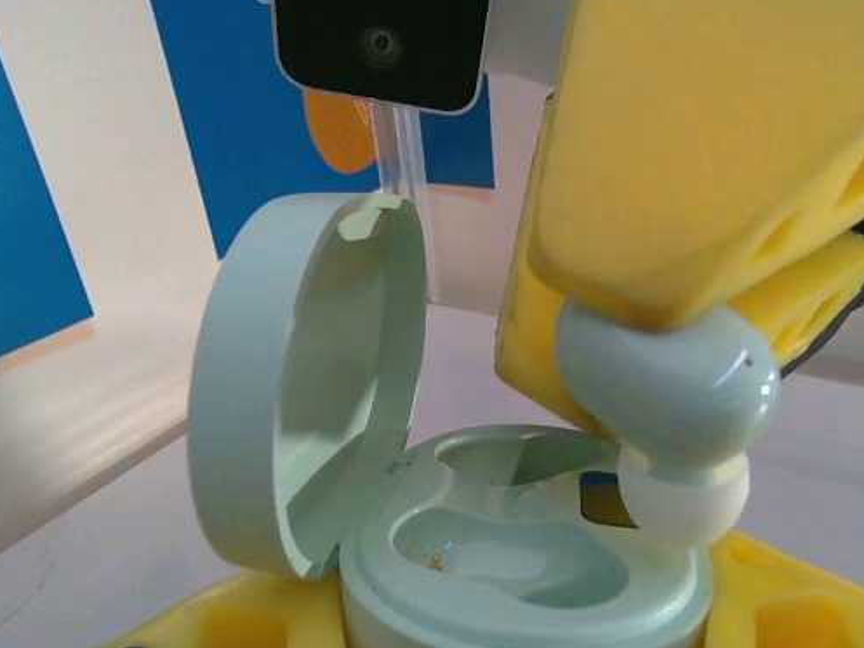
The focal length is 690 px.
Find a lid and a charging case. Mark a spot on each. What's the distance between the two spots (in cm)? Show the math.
Lid: pixel (306, 360), depth ≈ 8.1 cm
Charging case: pixel (505, 614), depth ≈ 6.0 cm
Offset in the image plane ≈ 3.2 cm
Depth offset = 8.1 - 6.0 = 2.1 cm
Total distance = √(offset in the image plane² + depth offset²) = √(3.2² + 2.1²) = 3.8 cm
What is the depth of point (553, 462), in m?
0.099
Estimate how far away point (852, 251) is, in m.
0.095
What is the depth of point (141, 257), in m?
0.572
